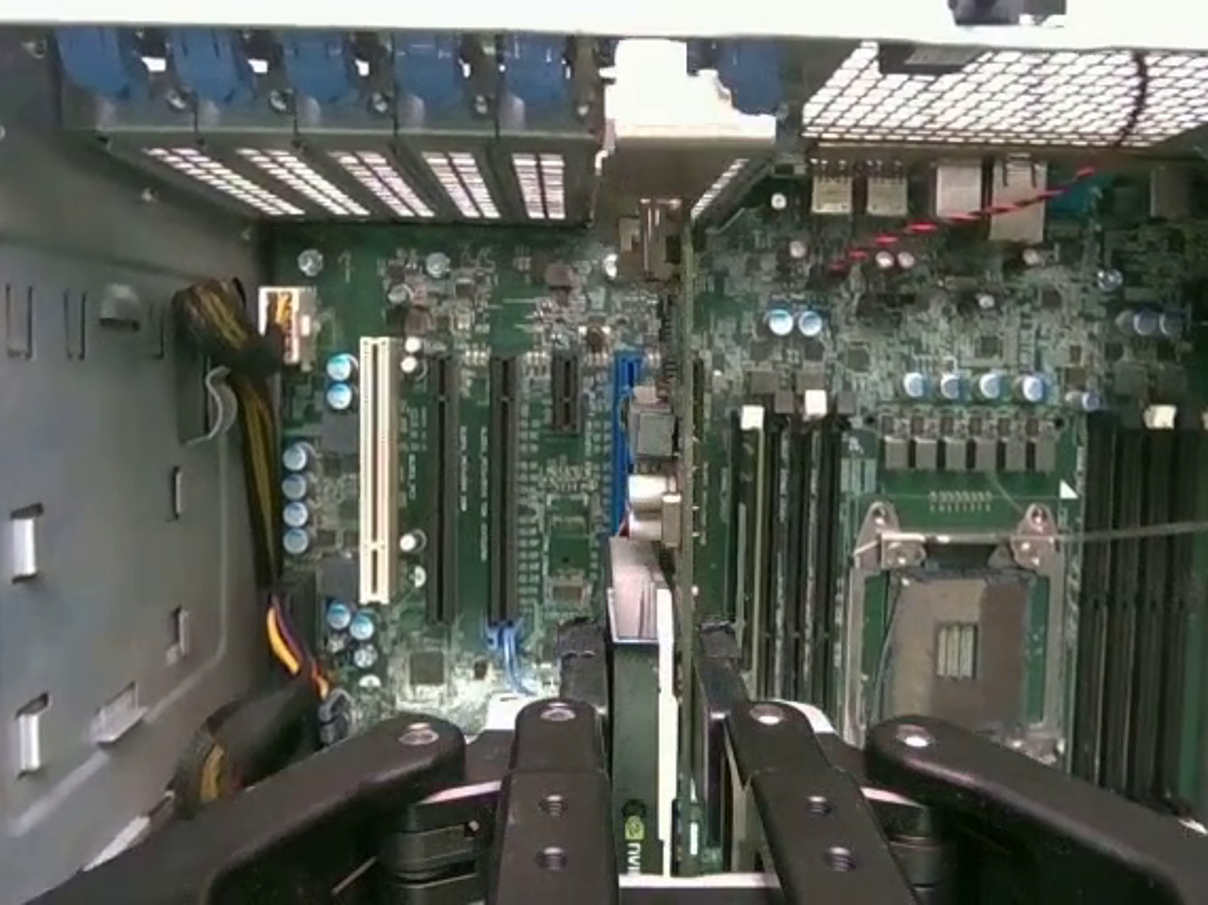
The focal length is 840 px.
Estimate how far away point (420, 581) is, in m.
0.280
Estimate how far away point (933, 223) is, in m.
0.240
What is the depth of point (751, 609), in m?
0.283
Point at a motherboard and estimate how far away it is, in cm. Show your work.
Pixel: (944, 405)
Edges: (284, 427), (1204, 488)
Size in pixels = √((1204 - 284)² + (488 - 427)²) = 922 px
True size ≈ 31.6 cm
Distance = focal length · true size / size in pixels = 840 · 31.6 / 922 = 28.8 cm
